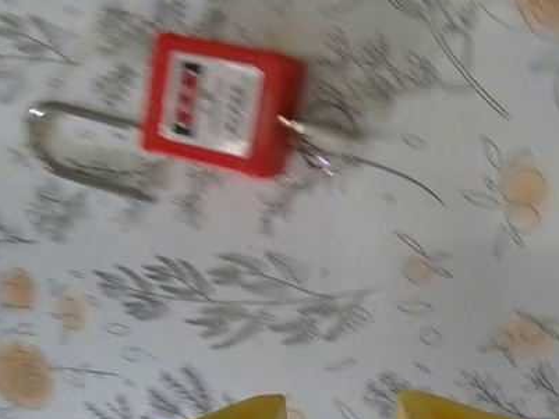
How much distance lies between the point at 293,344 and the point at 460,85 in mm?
105

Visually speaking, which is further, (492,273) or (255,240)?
(255,240)

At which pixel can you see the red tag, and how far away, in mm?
(219,103), 169 mm

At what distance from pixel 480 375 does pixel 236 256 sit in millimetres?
93

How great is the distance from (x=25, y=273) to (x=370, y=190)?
14.8 cm

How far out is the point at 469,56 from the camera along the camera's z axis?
0.527 ft

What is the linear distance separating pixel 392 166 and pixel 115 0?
0.116m

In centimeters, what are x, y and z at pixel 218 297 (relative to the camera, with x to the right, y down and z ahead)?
(-2.2, 3.2, 20.2)

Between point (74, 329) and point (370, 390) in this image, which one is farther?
point (74, 329)

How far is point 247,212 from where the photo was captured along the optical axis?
0.194 m

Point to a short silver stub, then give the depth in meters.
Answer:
(292,124), 0.173 meters

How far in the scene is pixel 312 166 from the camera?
0.598 feet

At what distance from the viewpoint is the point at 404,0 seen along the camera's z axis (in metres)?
0.165

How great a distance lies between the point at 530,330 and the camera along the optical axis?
0.165 meters

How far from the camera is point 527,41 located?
0.154 m

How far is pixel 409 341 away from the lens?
0.589 feet

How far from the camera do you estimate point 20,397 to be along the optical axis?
9.58 inches

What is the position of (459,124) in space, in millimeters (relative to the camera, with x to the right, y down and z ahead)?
(56, -26, 164)

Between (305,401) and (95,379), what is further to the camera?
(95,379)
